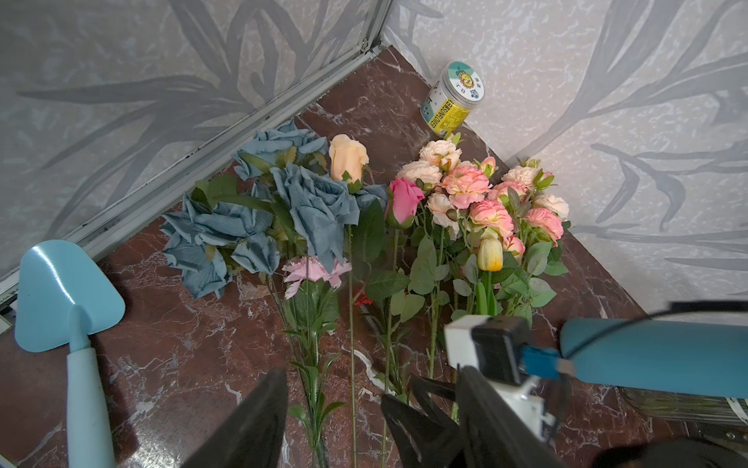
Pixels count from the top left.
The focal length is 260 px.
Question: Which way would you flick the pink rosebud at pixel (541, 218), left or right from the camera's view, to widen its gap to the blue trowel?
Answer: Right

Question: To swap the blue trowel and the jar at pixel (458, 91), which way should someone at the camera slide the blue trowel, left or right?
Answer: Right

Question: If pixel rows were numbered from the bottom of the photo upward, which of the blue trowel or the pink rosebud would sit on a lower-numbered row?
Answer: The blue trowel

Question: If this photo were printed across a two-page spread, which page would the pink rosebud be on, left or right?
Answer: Right

Question: With view-space z negative in front of the camera, would the blue trowel or the jar have a z of smaller magnitude? Answer the blue trowel or the jar.
Answer: The blue trowel

